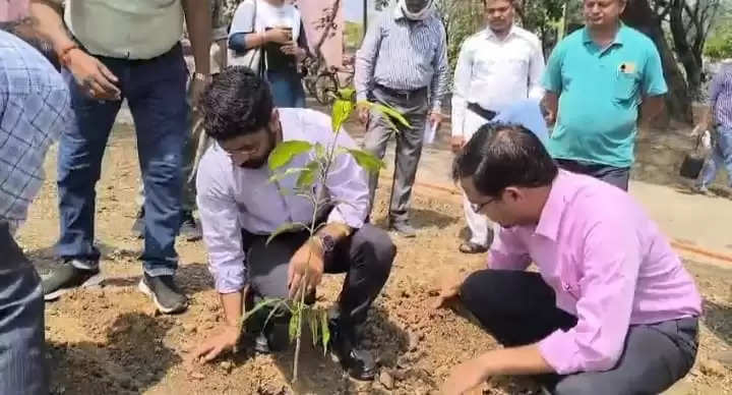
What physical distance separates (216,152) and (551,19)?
11.3m

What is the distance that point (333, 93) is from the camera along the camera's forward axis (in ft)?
8.66

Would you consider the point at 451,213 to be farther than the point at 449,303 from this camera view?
Yes

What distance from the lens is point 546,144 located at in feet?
12.6

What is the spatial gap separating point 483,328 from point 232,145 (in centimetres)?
134

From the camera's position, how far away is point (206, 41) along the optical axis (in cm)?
332

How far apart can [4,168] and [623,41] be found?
260cm

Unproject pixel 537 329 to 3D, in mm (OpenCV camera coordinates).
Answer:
(552, 424, 2732)

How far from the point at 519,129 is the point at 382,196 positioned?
3441mm

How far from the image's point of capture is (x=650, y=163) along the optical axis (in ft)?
30.5

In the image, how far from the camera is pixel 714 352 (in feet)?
11.4

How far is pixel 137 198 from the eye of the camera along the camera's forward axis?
4969mm

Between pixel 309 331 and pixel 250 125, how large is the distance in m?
1.03

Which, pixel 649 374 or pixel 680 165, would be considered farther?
pixel 680 165

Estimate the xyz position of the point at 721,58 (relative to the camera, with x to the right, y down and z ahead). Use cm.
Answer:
(759, -297, 1811)

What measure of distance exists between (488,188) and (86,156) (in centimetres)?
170

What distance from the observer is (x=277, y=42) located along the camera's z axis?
183 inches

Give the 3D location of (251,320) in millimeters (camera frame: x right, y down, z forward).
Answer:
(-399, 428, 2959)

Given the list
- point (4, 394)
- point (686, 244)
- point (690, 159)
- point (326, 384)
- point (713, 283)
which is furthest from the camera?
point (690, 159)

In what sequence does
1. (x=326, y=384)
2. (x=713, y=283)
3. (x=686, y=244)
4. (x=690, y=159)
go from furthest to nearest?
1. (x=690, y=159)
2. (x=686, y=244)
3. (x=713, y=283)
4. (x=326, y=384)

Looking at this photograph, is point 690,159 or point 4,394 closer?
point 4,394

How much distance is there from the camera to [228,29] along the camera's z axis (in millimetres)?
5664

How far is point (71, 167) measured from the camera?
3.23 m
